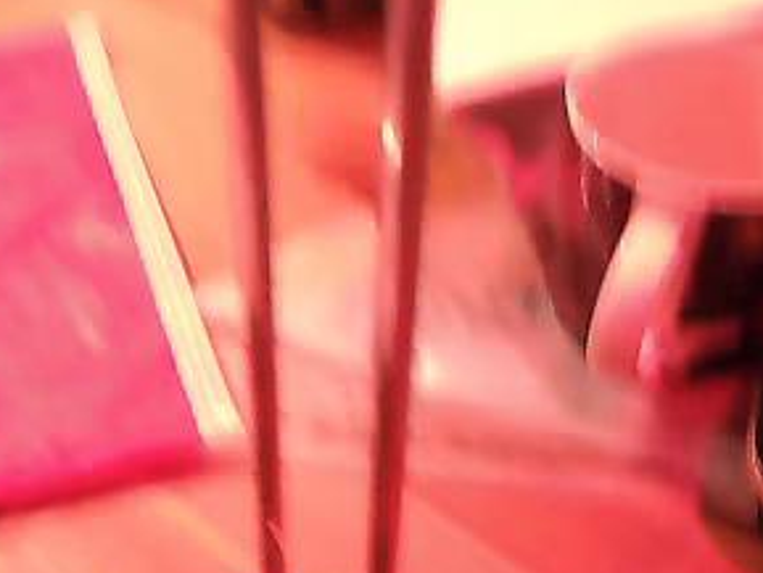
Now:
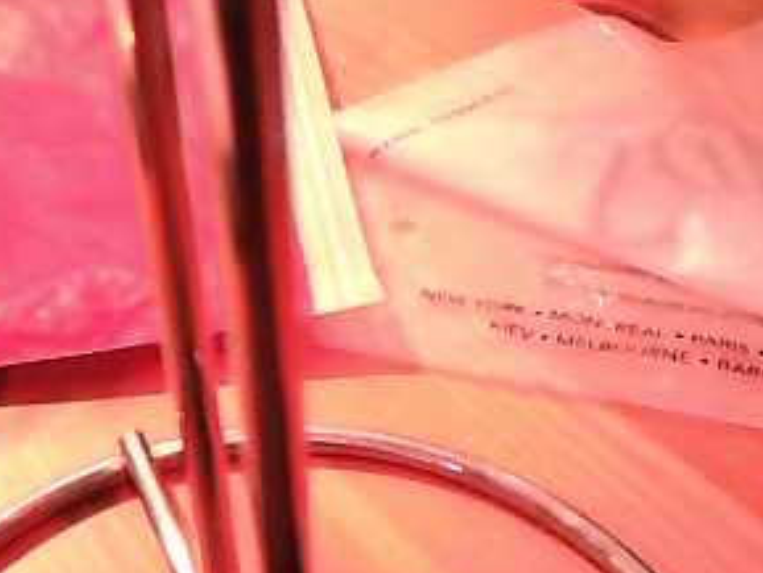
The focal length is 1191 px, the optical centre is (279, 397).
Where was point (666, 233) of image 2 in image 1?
[412, 359]
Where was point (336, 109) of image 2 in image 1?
[194, 284]
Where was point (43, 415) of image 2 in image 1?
[36, 521]
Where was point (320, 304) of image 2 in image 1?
[203, 429]
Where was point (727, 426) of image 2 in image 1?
[454, 481]
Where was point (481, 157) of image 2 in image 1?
[293, 315]
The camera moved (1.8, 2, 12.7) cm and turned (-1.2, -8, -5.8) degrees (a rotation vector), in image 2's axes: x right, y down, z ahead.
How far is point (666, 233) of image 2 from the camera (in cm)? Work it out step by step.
In image 1: (412, 359)
Lens distortion: small
With the camera's turn undone = (412, 359) rotated by (1.2, 8, 5.8) degrees = (589, 355)
Shift in y = 355 − 233 = 122 px
Pixels from centre = 355 − 397 = -42 px
Depth = (focal length × move down − pixels from centre × move ahead) / shift = (1191 × 2 − (-42) × 12.7) / 122 = (2382 − (-533.4)) / 122 = 2915.4 / 122 = 23.9 cm
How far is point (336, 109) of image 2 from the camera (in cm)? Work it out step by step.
In image 1: (194, 284)
Lens distortion: small
With the camera's turn undone = (194, 284) rotated by (1.2, 8, 5.8) degrees = (373, 259)
Shift in y = 259 − 109 = 150 px
Pixels from centre = 259 − 397 = -138 px
Depth = (focal length × move down − pixels from centre × move ahead) / shift = (1191 × 2 − (-138) × 12.7) / 150 = (2382 − (-1752.6)) / 150 = 4134.6 / 150 = 27.6 cm
